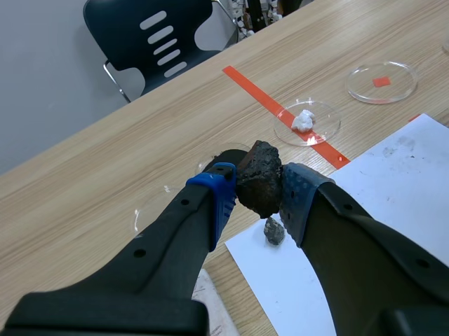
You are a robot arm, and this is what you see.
**Which side of the white paper seen at <398, 180> would you tap to send it toward the middle of the picture, left or right?**
Right.

**Because of the white paper seen at <398, 180>, which side of the frame is the safe lane, right or left?**
Left.

